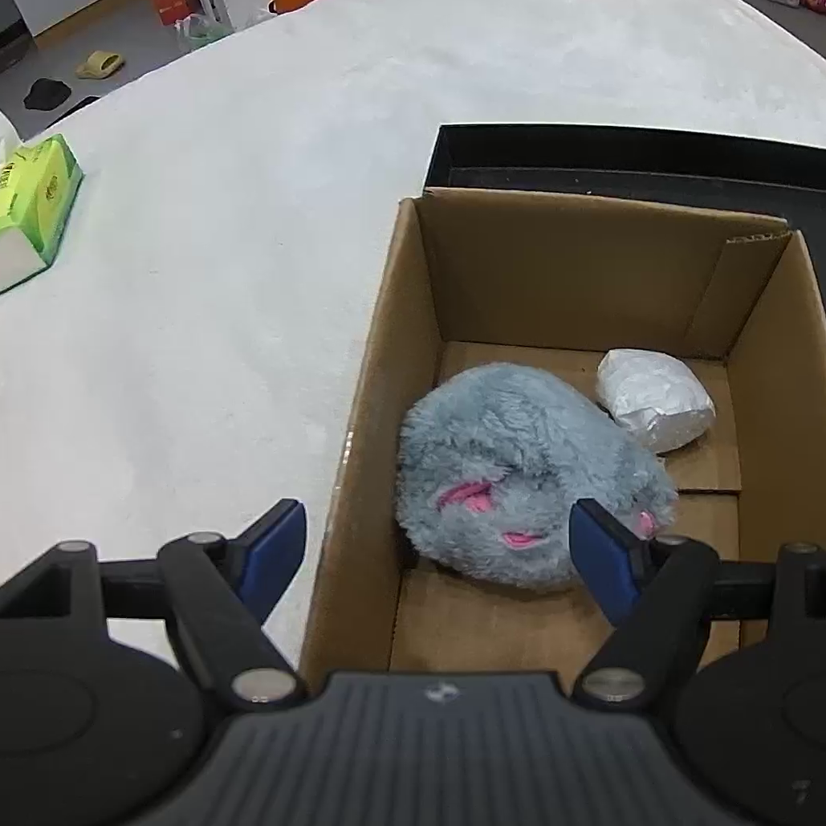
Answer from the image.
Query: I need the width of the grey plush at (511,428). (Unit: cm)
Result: 8.0 cm
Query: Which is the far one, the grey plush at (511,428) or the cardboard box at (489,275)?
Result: the cardboard box
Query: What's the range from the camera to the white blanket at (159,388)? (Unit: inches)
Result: 12.5 in
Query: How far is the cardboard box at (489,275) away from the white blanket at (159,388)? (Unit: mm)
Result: 202 mm
